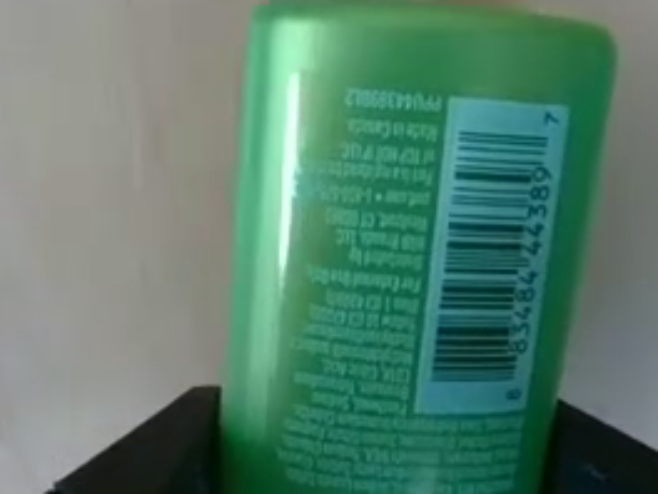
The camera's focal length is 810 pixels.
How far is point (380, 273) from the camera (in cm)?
7.6
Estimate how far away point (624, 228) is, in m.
0.116
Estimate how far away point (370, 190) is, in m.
0.074
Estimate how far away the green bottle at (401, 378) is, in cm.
8.4
